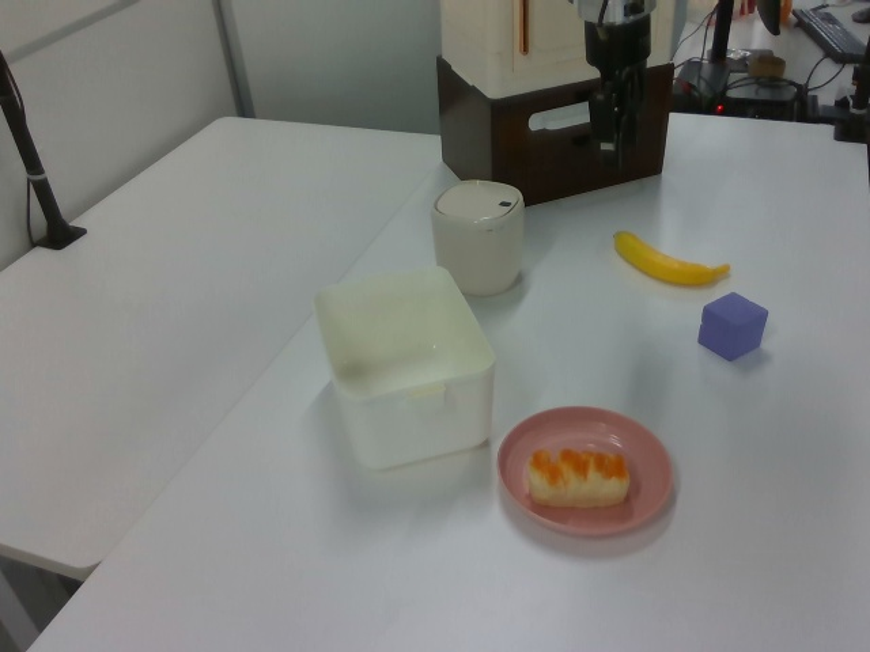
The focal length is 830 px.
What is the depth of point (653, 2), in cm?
92.3
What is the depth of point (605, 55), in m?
0.951
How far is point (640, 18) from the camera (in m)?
0.940
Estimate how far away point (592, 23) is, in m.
0.963
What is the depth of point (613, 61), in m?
0.953
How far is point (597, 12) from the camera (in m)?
0.921
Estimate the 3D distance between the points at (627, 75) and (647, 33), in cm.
5.9
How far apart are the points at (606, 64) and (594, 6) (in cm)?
6.9
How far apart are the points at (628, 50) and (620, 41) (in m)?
0.015
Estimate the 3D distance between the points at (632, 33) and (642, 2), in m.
0.035
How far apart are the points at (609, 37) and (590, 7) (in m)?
0.044
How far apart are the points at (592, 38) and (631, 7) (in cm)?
5.9
